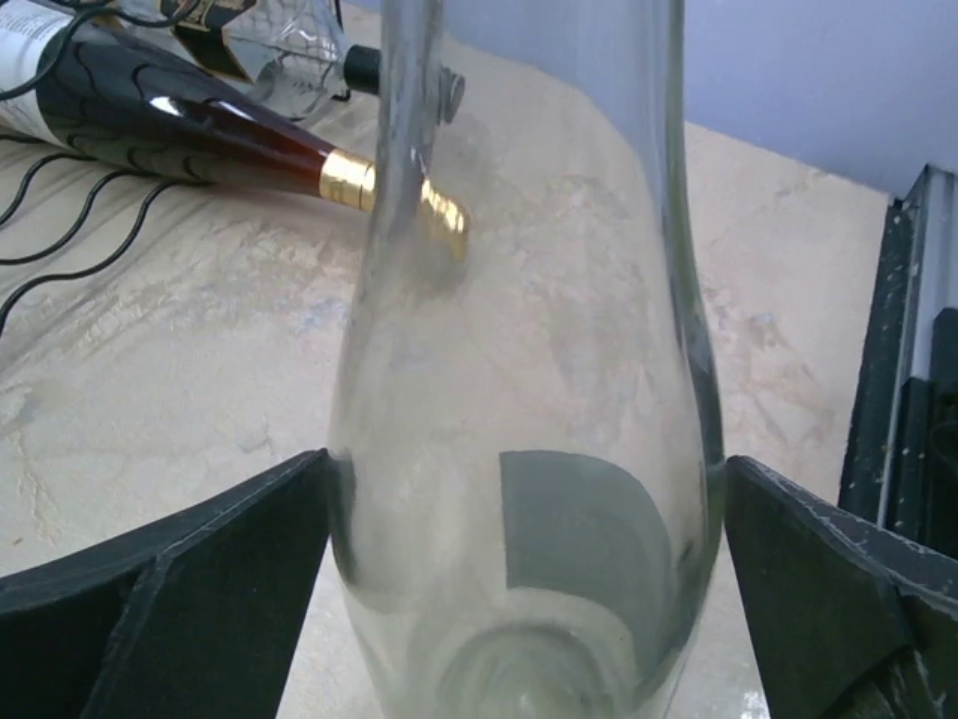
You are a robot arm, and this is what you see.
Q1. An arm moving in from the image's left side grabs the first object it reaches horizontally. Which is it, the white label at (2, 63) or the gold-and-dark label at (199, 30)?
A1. the white label

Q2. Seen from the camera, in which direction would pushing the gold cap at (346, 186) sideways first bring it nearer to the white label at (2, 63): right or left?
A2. left

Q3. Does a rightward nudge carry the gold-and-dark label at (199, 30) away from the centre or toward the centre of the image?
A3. toward the centre

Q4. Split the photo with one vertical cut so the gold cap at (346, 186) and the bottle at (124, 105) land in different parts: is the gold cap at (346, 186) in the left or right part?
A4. right

